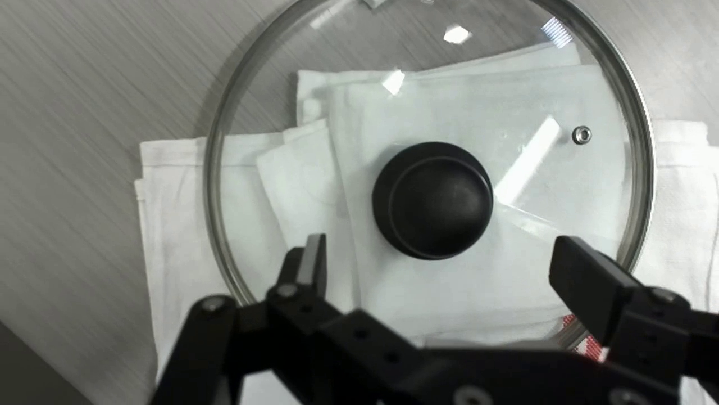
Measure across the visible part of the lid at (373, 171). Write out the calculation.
True span ≈ 25.5 cm
Edge pixels: (205, 171), (652, 171)
Span in pixels = 652 - 205 = 447 px
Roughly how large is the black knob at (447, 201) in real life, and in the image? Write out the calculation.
True span ≈ 6.0 cm
Edge pixels: (372, 201), (492, 201)
Span in pixels = 492 - 372 = 120 px
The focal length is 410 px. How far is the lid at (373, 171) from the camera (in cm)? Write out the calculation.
Distance = focal length · true span / span in pixels = 410 · 25.5 / 447 = 23.4 cm
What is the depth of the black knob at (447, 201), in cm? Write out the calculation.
Distance = focal length · true span / span in pixels = 410 · 6.0 / 120 = 20.5 cm
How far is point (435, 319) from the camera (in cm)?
23.3
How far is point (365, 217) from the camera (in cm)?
22.2
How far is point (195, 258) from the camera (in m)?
0.246
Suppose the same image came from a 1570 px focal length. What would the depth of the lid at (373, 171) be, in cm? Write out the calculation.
Distance = focal length · true span / span in pixels = 1570 · 25.5 / 447 = 89.6 cm
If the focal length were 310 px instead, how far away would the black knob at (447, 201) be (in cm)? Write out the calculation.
Distance = focal length · true span / span in pixels = 310 · 6.0 / 120 = 15.5 cm
